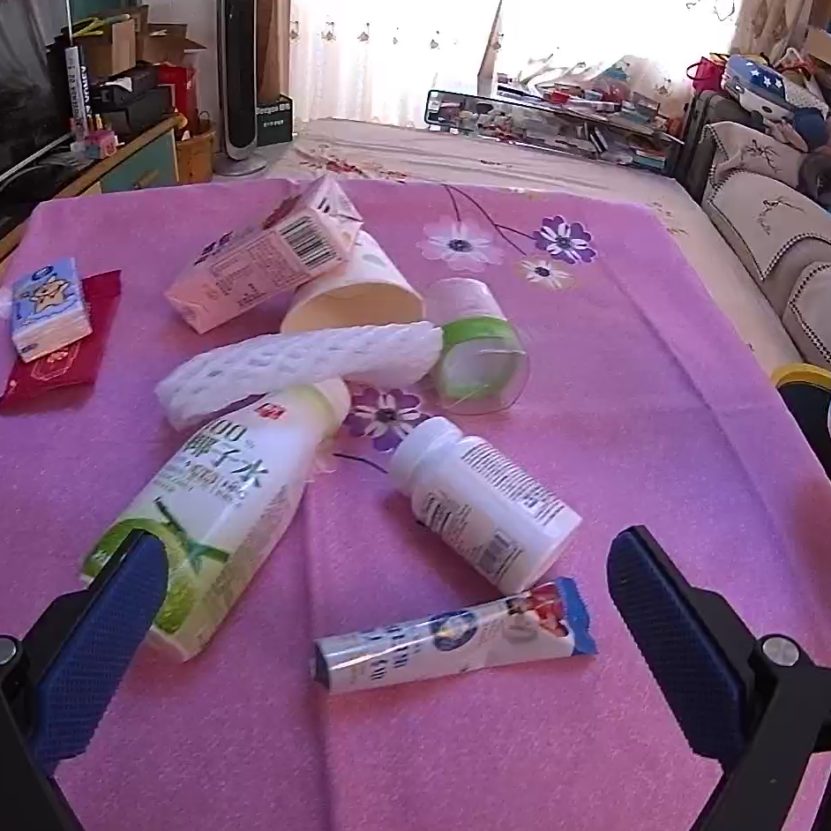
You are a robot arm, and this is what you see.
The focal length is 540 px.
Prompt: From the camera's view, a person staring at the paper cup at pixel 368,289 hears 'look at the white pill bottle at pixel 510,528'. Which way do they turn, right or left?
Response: right

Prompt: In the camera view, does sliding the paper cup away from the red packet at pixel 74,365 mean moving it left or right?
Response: right

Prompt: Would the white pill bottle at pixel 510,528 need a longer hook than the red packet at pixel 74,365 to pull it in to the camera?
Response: no

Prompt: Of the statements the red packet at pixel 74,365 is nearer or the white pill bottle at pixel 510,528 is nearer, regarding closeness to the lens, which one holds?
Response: the white pill bottle is nearer

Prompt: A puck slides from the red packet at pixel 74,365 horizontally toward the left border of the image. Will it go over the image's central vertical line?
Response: no

